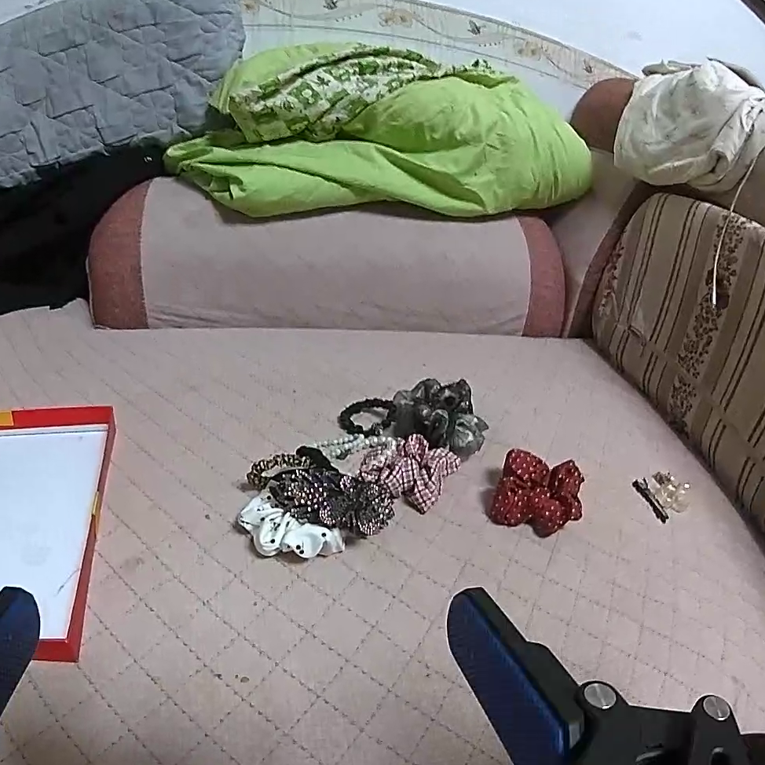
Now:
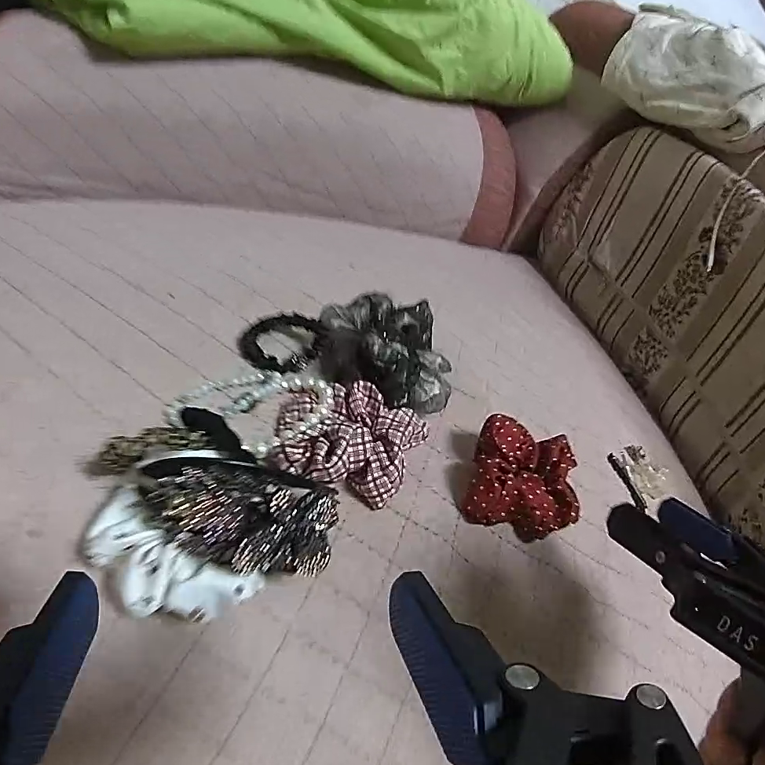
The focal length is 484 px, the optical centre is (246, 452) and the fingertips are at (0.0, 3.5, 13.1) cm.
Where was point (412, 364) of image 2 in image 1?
[452, 422]
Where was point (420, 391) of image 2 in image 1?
[457, 439]
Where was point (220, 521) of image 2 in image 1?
[314, 499]
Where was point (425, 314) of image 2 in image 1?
[463, 388]
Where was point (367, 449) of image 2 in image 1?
[415, 473]
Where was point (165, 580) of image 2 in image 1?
[282, 531]
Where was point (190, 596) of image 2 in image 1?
[296, 538]
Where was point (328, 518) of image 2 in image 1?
[384, 506]
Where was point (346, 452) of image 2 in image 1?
[401, 476]
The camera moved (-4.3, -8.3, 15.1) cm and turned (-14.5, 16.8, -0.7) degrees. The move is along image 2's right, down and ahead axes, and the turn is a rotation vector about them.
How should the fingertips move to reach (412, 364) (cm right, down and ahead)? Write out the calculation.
In image 1: (452, 422)
Lens distortion: too large to triangulate
Depth by eye ≈ 29.8 cm
Right of the camera ≈ 10.8 cm
Down from the camera ≈ -5.7 cm
Offset = (right, down, depth) − fingertips = (10.8, -5.7, 29.8) − (0.0, 3.5, 13.1) = (10.8, -9.2, 16.7) cm
Between the fingers? no
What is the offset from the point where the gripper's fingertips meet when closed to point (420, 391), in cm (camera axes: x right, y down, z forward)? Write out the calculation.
In image 1: (457, 439)
Lens distortion: too large to triangulate
Depth by eye ≈ 30.1 cm
Right of the camera ≈ 11.4 cm
Down from the camera ≈ -4.0 cm
Offset = (right, down, depth) − fingertips = (11.4, -4.0, 30.1) − (0.0, 3.5, 13.1) = (11.4, -7.5, 17.0) cm
Between the fingers? no
